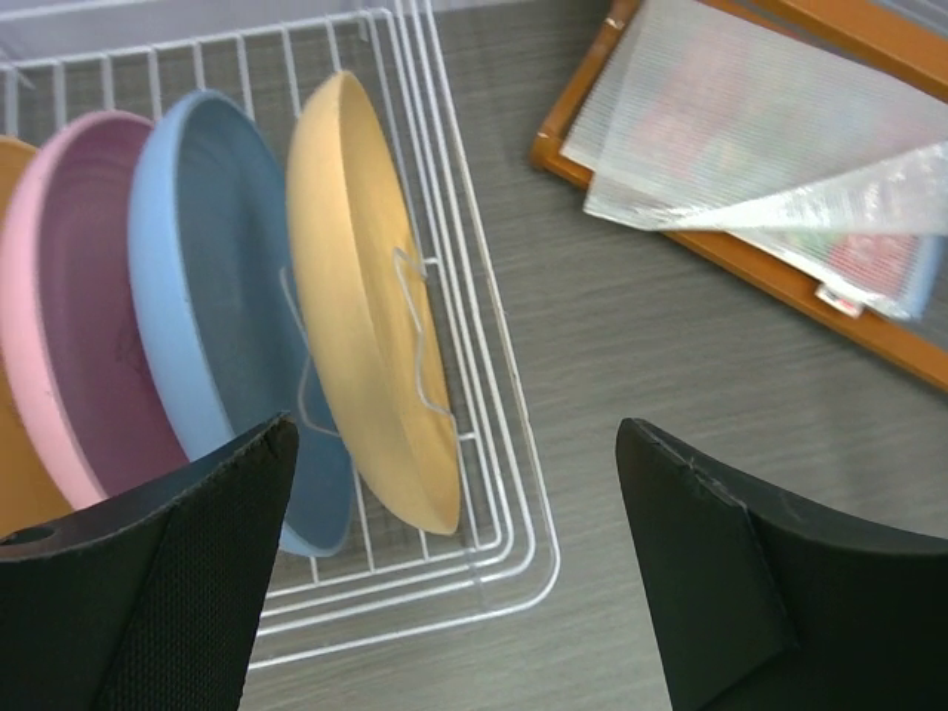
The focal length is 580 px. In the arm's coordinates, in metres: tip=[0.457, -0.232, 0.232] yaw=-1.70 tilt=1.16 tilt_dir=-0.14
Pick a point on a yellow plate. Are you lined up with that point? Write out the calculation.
Yellow plate: at (350, 225)
Going straight down, the gripper lands at: (454, 476)
Offset right in the picture ≈ -0.033 m
Offset up in the picture ≈ 0.059 m
Picture right, in the arm's axes = (cos(yaw), sin(yaw)) = (cos(-1.70), sin(-1.70)) = (-0.129, -0.992)
Picture up, in the arm's axes = (-sin(yaw), cos(yaw)) = (0.992, -0.129)
Move = offset right × picture right + offset up × picture up = -0.033 × (-0.129, -0.992) + 0.059 × (0.992, -0.129) = (0.063, 0.025) m
Goal = tip + move = (0.457, -0.232) + (0.063, 0.025) = (0.520, -0.207) m
Length of the move = √(0.063² + 0.025²) = 0.068 m
Lined up (within 0.02 m)? 0.068 ≥ 0.02, so no
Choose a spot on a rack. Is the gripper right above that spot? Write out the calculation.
Rack: at (400, 581)
Going straight down, the gripper lands at: (454, 476)
Offset right in the picture ≈ -0.029 m
Offset up in the picture ≈ -0.054 m
Picture right, in the arm's axes = (cos(yaw), sin(yaw)) = (cos(-1.70), sin(-1.70)) = (-0.129, -0.992)
Picture up, in the arm's axes = (-sin(yaw), cos(yaw)) = (0.992, -0.129)
Move = offset right × picture right + offset up × picture up = -0.029 × (-0.129, -0.992) + (-0.054) × (0.992, -0.129) = (-0.050, 0.036) m
Goal = tip + move = (0.457, -0.232) + (-0.050, 0.036) = (0.407, -0.196) m
Length of the move = √((-0.050)² + 0.036²) = 0.062 m
Lined up (within 0.02 m)? 0.062 ≥ 0.02, so no
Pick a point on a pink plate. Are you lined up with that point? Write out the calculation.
Pink plate: at (91, 408)
Going straight down, the gripper lands at: (454, 476)
Offset right in the picture ≈ -0.117 m
Offset up in the picture ≈ 0.012 m
Picture right, in the arm's axes = (cos(yaw), sin(yaw)) = (cos(-1.70), sin(-1.70)) = (-0.129, -0.992)
Picture up, in the arm's axes = (-sin(yaw), cos(yaw)) = (0.992, -0.129)
Move = offset right × picture right + offset up × picture up = -0.117 × (-0.129, -0.992) + 0.012 × (0.992, -0.129) = (0.027, 0.115) m
Goal = tip + move = (0.457, -0.232) + (0.027, 0.115) = (0.484, -0.117) m
Length of the move = √(0.027² + 0.115²) = 0.118 m
Lined up (within 0.02 m)? 0.118 ≥ 0.02, so no
